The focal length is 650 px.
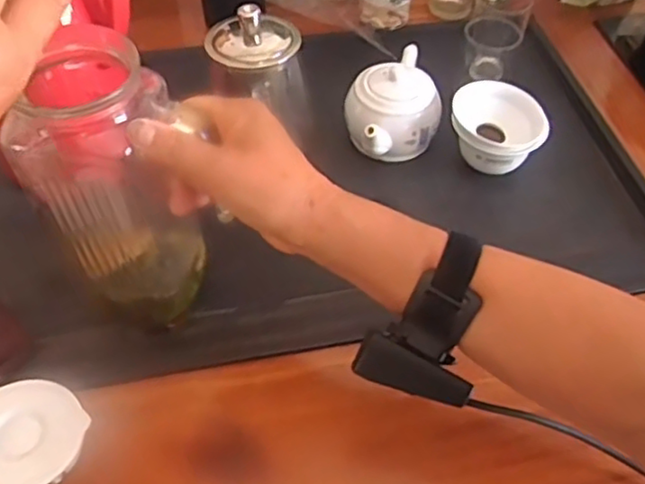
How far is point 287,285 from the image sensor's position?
0.508 meters

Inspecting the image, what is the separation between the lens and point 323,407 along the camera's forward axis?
429 mm

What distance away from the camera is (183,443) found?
418 mm

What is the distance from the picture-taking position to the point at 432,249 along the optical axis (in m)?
0.346

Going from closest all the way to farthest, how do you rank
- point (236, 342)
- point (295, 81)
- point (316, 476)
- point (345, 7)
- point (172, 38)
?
point (316, 476) → point (236, 342) → point (295, 81) → point (345, 7) → point (172, 38)

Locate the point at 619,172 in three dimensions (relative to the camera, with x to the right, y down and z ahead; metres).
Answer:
(0.252, -0.058, 0.544)

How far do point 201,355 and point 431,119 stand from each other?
27.7 cm

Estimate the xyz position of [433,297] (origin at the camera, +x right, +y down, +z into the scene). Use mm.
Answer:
(60, 30, 342)

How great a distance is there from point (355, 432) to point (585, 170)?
0.308 metres

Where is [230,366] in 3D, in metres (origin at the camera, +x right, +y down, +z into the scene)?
(-0.065, 0.089, 0.460)

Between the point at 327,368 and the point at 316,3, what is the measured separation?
1.339ft

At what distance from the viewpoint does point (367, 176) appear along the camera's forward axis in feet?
1.905

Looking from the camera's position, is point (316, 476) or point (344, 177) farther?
point (344, 177)

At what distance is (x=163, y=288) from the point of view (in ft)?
1.485

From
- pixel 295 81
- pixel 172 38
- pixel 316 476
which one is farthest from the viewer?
pixel 172 38

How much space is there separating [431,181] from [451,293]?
0.758ft

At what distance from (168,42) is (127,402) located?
1.531 feet

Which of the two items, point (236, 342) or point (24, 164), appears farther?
point (236, 342)

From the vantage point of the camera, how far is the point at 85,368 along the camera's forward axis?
0.460m

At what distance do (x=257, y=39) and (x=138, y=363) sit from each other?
0.269 meters

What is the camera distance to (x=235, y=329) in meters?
0.487

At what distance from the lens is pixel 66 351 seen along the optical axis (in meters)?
0.472

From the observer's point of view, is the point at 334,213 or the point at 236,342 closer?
the point at 334,213
